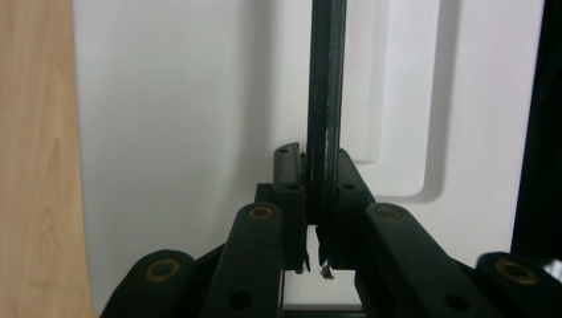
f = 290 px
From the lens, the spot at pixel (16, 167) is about 285 mm away.
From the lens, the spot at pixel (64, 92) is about 278 mm away.
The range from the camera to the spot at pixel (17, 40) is 271 mm.
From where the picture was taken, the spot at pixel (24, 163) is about 285 mm away.
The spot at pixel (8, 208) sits 289 mm from the camera.
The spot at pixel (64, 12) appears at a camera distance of 271 mm.
